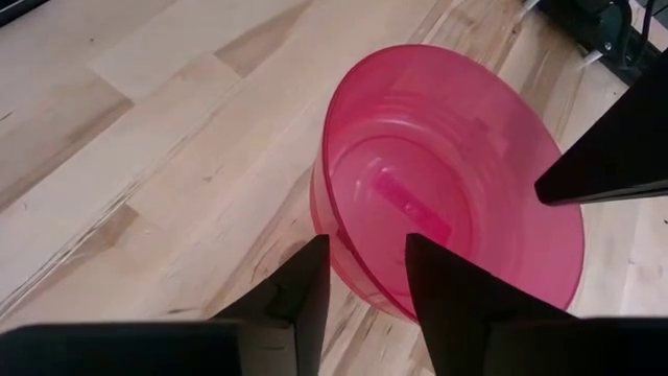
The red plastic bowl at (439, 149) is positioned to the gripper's right.
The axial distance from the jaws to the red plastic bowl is 64 millimeters.
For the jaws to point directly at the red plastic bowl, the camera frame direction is up.
